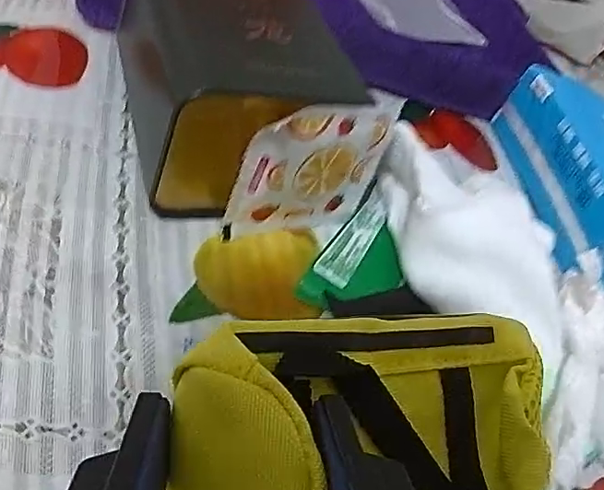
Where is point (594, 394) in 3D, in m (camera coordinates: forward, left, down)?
(0.184, -0.109, 0.053)

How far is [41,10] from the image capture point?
267 millimetres

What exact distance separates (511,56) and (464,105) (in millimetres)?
135

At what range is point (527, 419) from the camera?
0.124 m

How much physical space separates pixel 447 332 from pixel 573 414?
0.083m

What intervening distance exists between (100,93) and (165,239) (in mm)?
87

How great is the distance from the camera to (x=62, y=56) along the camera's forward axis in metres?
0.249

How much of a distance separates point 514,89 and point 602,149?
0.261 ft

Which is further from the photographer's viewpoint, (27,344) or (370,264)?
(370,264)

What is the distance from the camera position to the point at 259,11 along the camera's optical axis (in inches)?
8.38

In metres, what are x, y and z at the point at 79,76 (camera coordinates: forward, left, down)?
(0.245, 0.103, -0.080)

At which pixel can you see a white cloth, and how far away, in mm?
(479,245), 210 mm

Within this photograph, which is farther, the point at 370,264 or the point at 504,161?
the point at 504,161

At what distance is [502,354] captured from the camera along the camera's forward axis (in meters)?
0.134

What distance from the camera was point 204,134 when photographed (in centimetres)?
18.5

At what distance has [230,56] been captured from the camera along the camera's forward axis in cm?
18.6

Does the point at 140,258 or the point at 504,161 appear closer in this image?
the point at 140,258

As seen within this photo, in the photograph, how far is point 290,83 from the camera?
0.188 meters

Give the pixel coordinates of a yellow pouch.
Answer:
(369, 438)
